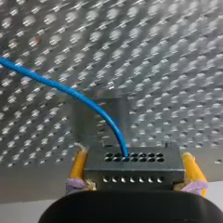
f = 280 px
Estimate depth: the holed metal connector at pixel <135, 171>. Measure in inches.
Approx. 4.6 inches.
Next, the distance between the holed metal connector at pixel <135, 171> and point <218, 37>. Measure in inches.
Approx. 8.6 inches.
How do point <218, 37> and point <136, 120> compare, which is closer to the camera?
Point <218, 37>.
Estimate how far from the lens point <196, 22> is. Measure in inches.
Approx. 10.9 inches.
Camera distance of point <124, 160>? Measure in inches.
Approx. 4.8 inches.
